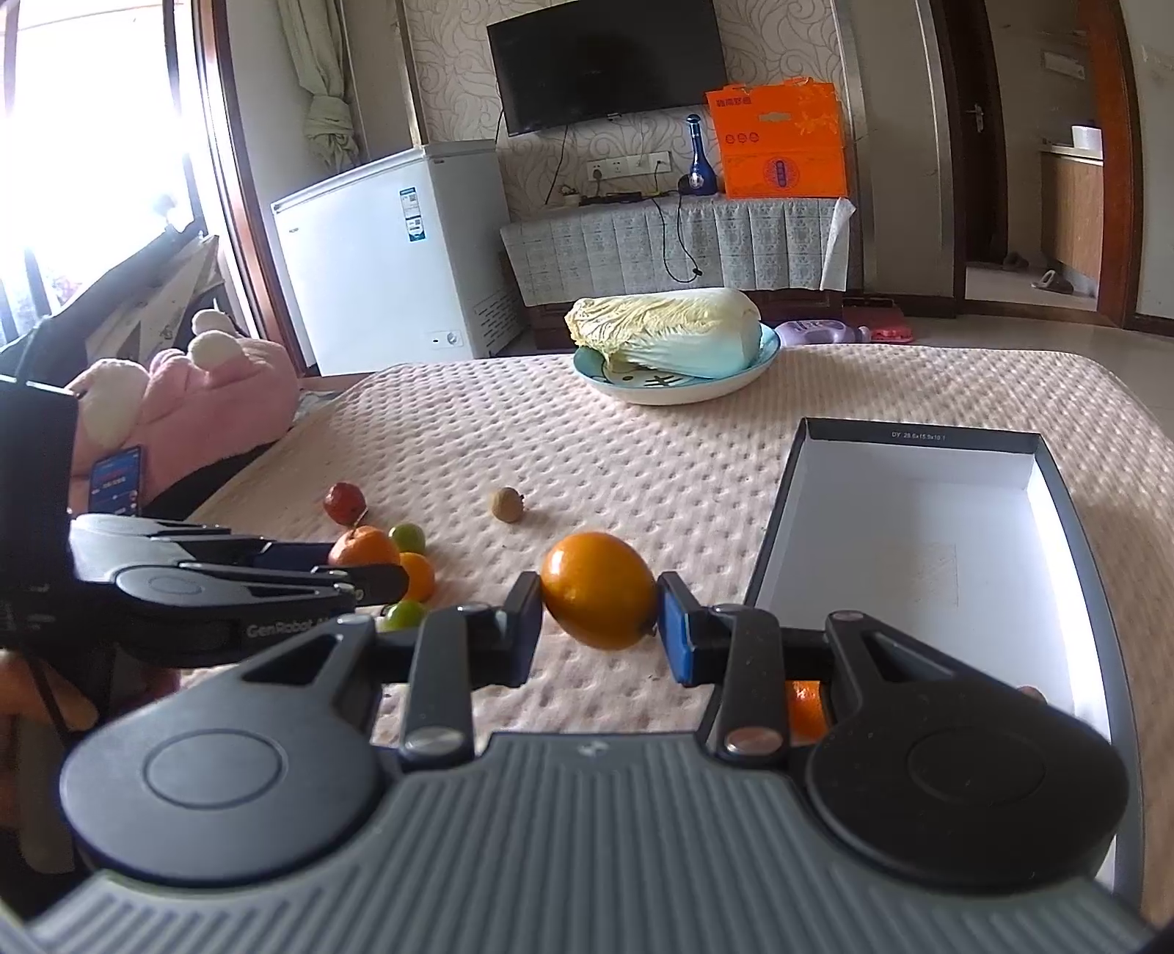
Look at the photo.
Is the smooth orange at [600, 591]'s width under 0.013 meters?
No.
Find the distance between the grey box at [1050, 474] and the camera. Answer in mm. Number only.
240
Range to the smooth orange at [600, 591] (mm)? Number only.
128
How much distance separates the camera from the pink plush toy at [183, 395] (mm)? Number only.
464
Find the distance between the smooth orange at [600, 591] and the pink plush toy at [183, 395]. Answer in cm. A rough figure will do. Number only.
57
